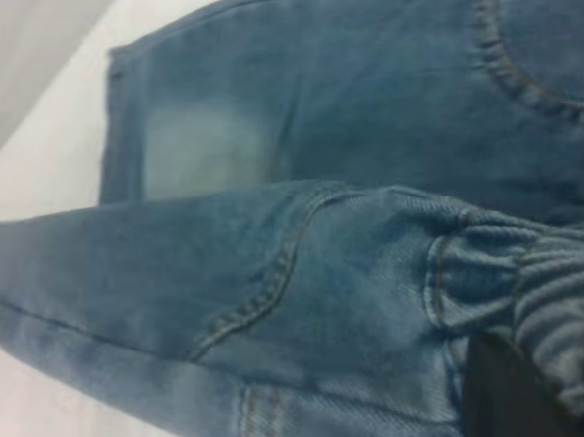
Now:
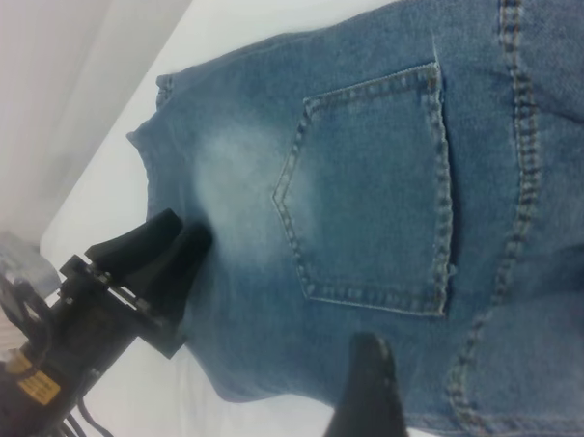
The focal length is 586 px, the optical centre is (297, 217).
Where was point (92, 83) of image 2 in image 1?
[31, 38]
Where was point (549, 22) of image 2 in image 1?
out of view
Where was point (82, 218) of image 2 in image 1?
[8, 180]
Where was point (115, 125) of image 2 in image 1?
[53, 82]
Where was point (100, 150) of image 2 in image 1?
[35, 108]
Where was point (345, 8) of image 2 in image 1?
out of view
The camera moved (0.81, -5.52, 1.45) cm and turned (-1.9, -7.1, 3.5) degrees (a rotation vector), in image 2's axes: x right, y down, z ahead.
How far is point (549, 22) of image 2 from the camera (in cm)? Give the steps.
In image 1: out of view, so can't triangulate
Depth ≈ 21.9 cm
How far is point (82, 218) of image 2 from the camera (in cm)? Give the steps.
In image 1: (8, 180)
Lens distortion: small
Corrected for the turn = (8, 180) rotated by (1.9, 7.1, -3.5) degrees = (91, 178)
Shift in y = 178 - 218 = -40 px
Pixels from centre = 178 - 217 = -39 px
Depth = (focal length * move down - pixels from centre * move ahead) / shift = (586 * (-5.52) - (-39) * 1.45) / (-40) = (-3234.72 - (-56.55)) / (-40) = -3178.17 / (-40) = 79.5 cm
